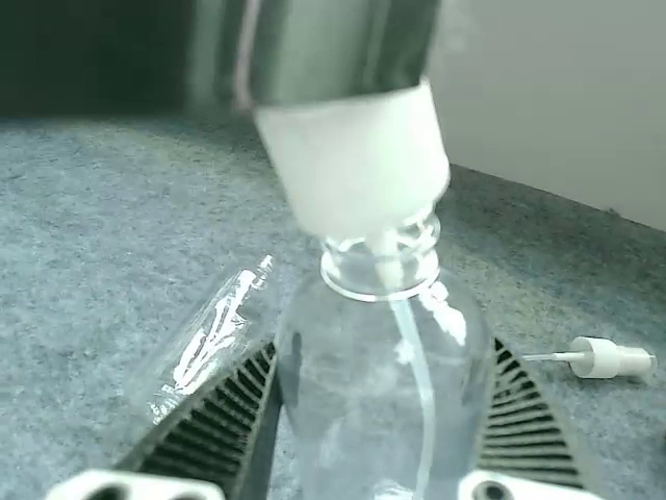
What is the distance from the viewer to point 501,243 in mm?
375

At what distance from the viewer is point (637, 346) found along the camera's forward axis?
11.67 inches

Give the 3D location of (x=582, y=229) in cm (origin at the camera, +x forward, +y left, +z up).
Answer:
(40.1, -20.2, 1.8)

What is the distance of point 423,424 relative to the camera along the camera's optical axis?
0.093 meters

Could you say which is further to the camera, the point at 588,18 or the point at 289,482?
the point at 588,18

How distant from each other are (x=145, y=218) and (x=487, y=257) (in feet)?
0.863

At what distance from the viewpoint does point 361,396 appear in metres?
0.092

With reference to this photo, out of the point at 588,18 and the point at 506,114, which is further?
the point at 506,114

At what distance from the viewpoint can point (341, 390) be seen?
94 mm

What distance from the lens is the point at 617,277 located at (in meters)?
0.351

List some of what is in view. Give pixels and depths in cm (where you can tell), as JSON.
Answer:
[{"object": "tube", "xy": [409, 353], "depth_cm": 8.9}, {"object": "clear bottle", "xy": [343, 417]}]

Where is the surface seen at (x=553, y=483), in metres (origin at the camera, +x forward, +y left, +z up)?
(0.076, -0.033, -0.038)

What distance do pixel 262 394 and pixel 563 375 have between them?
22.7cm

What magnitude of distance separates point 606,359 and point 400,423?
0.214m

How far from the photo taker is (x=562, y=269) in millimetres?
354

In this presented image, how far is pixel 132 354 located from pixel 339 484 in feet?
0.616

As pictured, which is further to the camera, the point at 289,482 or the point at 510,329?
the point at 510,329

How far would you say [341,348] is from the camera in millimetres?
91
